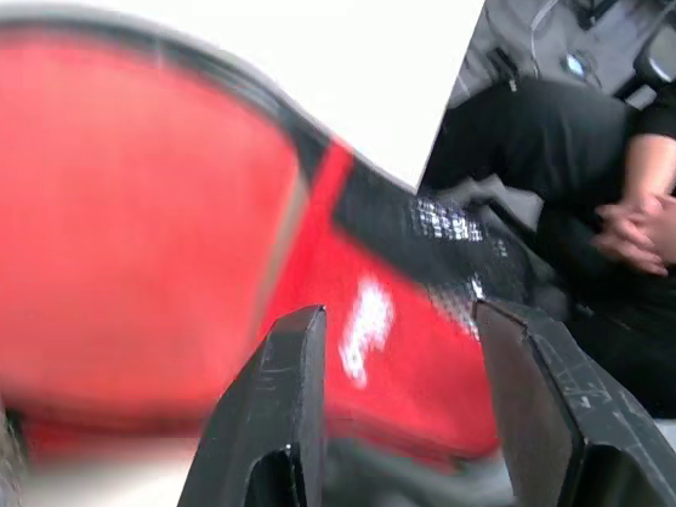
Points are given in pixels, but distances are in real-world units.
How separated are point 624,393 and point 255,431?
0.053 meters

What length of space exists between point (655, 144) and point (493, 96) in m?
0.268

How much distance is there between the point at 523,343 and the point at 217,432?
51 millimetres

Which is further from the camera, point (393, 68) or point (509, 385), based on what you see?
point (393, 68)

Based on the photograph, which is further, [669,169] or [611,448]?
[669,169]

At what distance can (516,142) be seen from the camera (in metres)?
0.811

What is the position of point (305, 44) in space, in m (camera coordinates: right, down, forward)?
(-0.018, -0.119, 0.274)

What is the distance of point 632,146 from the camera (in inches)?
29.78

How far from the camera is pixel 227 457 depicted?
2.41 inches

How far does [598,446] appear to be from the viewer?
0.060 metres

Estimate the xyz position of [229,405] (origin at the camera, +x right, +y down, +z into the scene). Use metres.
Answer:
(-0.016, 0.022, 0.069)

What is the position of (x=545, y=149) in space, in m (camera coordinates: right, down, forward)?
(0.349, -0.175, 0.795)

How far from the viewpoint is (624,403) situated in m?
0.066

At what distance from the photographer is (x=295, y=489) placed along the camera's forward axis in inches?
2.46

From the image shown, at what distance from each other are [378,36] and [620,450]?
0.294m

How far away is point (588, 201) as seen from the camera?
80.9 centimetres

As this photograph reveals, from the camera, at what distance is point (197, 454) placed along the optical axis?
0.063 m

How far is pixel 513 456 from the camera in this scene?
0.265ft

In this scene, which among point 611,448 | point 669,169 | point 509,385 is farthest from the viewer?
point 669,169

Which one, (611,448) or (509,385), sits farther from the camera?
(509,385)

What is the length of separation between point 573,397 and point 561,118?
82.6 cm

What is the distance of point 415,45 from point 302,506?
311 mm

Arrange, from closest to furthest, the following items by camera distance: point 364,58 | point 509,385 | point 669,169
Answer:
point 509,385, point 364,58, point 669,169
